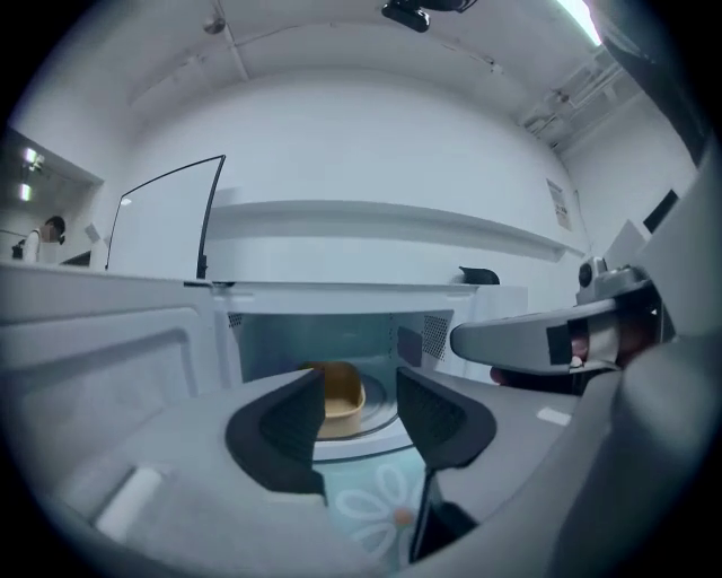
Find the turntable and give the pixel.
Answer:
[381,420]

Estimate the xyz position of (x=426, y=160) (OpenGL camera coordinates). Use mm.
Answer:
(433, 826, -921)

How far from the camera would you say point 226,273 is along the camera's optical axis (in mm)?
898

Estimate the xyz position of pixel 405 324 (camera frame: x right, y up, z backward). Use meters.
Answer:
(0.099, -0.083, -0.365)

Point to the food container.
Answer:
(342, 399)

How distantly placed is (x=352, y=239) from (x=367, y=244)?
9.2 cm

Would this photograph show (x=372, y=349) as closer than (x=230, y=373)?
No

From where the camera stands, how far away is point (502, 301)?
206 millimetres

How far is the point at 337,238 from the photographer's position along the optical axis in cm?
98.2

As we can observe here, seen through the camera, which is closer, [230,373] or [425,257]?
[230,373]

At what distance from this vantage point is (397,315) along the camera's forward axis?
0.41 metres

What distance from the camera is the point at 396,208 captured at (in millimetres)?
923

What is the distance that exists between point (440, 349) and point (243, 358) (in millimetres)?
285

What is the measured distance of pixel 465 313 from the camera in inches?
8.69

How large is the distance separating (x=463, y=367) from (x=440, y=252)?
38.27 inches

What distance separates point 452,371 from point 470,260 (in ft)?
3.65

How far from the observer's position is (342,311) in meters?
0.18

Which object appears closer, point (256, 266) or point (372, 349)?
point (372, 349)

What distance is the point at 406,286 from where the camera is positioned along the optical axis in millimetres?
197
